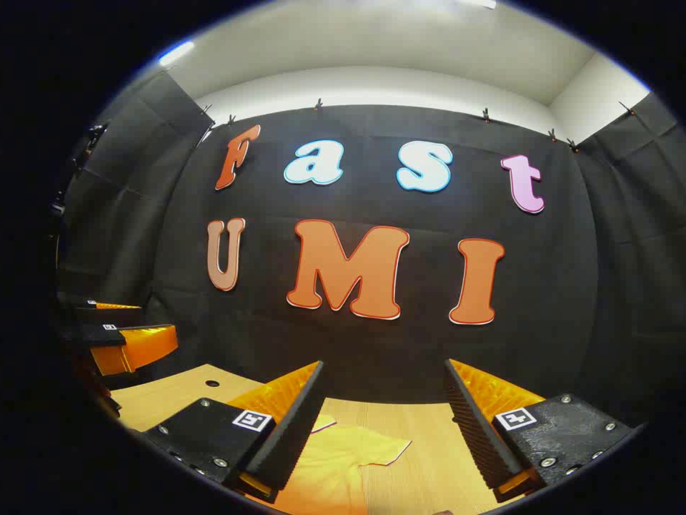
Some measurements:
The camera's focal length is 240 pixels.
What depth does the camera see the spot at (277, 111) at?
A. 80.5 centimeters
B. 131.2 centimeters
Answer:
A
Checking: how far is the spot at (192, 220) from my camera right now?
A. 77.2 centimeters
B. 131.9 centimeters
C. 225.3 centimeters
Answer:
A
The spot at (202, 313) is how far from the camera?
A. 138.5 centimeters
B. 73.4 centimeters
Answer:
B
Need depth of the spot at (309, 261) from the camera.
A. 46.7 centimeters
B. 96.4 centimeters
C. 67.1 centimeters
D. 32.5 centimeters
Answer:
C
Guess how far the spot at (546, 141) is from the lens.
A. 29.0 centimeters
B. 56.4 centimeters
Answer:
B
